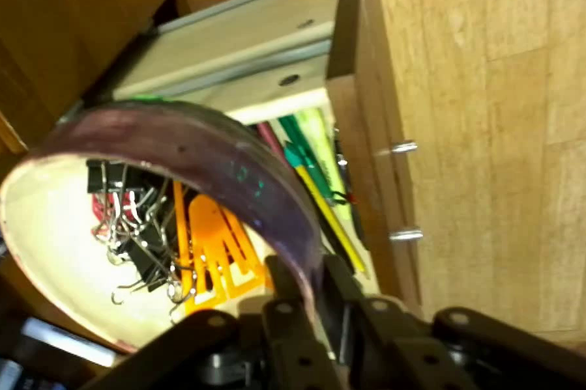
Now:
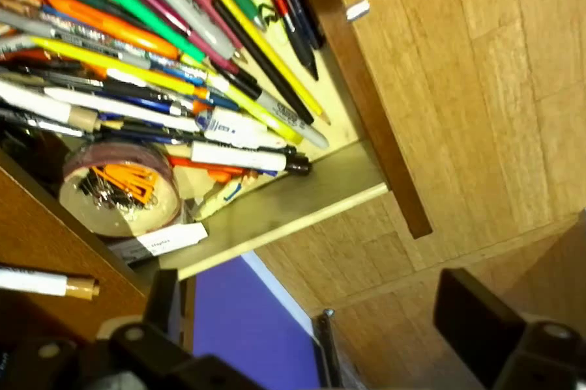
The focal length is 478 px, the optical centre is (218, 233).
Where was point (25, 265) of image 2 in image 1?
[84, 336]
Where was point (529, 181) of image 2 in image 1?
[564, 286]
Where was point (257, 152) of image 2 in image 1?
hidden
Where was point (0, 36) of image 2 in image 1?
hidden
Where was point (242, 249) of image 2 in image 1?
hidden
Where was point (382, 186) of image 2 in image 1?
hidden
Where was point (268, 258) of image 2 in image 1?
hidden
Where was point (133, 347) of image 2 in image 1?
on the gripper
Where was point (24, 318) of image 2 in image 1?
[68, 363]
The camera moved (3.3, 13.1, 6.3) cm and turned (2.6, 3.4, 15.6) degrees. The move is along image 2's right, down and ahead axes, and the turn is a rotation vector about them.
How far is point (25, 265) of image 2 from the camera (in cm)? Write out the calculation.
In image 1: (84, 336)
Lens distortion: small
Corrected for the turn = (84, 336) rotated by (-2.6, -3.4, -15.6) degrees = (88, 398)
Shift in y = 398 - 265 = 133 px
Pixels from centre = 398 - 233 = 165 px
Depth = (focal length · move down - pixels from centre · move ahead) / shift = (478 · 13.1 - 165 · 6.3) / 133 = (6261.8 - 1039.5) / 133 = 5222.3 / 133 = 39.3 cm
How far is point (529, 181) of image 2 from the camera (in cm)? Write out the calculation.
In image 1: (564, 286)
Lens distortion: small
Corrected for the turn = (564, 286) rotated by (-2.6, -3.4, -15.6) degrees = (528, 217)
Shift in y = 217 - 181 = 36 px
Pixels from centre = 217 - 233 = -16 px
Depth = (focal length · move down - pixels from centre · move ahead) / shift = (478 · 13.1 - (-16) · 6.3) / 36 = (6261.8 - (-100.8)) / 36 = 6362.6 / 36 = 176.7 cm
